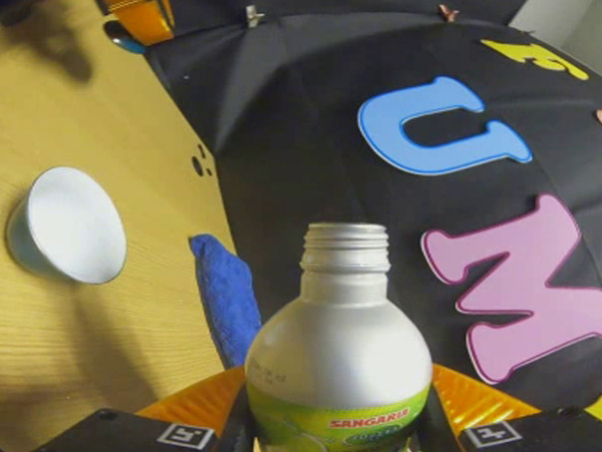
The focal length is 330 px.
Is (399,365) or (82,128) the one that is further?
(82,128)

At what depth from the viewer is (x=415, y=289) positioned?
52.2 cm

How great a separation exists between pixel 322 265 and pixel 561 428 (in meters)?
0.099

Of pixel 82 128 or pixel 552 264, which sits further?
pixel 552 264

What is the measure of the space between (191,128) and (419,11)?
0.591 metres

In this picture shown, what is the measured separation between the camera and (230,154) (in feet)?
2.227

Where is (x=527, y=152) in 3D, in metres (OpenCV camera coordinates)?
(0.474, -0.190, 0.533)

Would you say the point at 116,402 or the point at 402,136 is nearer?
the point at 116,402

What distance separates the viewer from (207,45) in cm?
57.5

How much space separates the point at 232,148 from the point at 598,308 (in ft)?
2.805

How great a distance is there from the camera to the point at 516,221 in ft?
1.625

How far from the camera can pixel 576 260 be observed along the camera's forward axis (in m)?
0.433

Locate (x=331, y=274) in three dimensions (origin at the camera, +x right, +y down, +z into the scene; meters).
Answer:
(0.009, 0.017, 0.097)

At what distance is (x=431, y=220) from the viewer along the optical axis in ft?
1.805

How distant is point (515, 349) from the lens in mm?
419

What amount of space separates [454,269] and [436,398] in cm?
47.4

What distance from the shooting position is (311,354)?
0.282ft

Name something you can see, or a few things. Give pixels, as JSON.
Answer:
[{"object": "water bottle", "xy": [339, 377]}]
